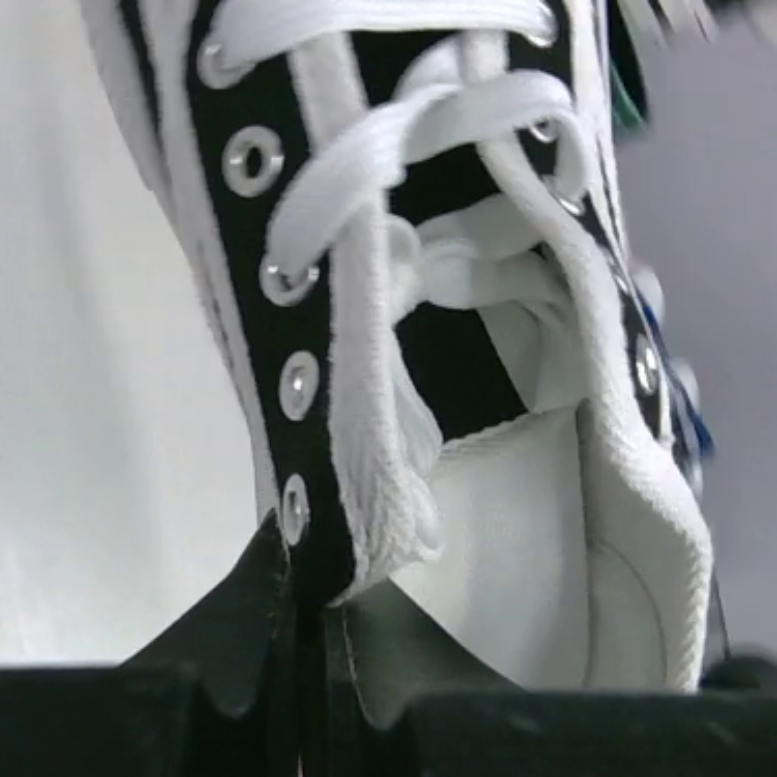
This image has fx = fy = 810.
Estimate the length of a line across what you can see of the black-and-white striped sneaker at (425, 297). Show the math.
True size ≈ 6.2 cm
Opposite edges: (216, 337), (627, 260)
Apparent size = √((627 − 216)² + (337 − 260)²) = 418 px
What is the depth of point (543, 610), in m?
0.131
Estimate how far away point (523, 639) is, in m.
0.131
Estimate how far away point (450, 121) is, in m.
0.106
